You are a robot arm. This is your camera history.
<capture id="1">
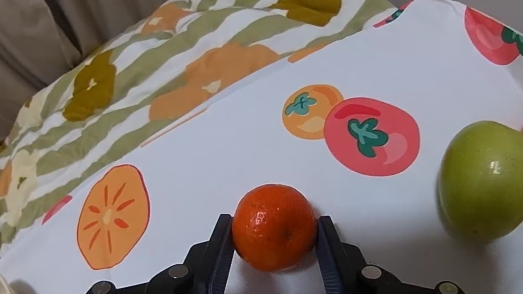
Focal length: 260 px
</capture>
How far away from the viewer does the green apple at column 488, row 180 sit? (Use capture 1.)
7.9cm.

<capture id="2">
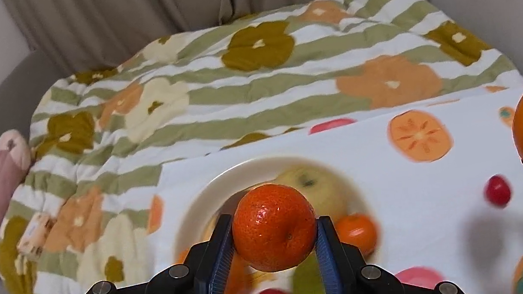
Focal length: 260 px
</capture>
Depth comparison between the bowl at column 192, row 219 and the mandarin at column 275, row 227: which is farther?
The bowl.

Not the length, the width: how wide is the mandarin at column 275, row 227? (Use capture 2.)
3.6cm.

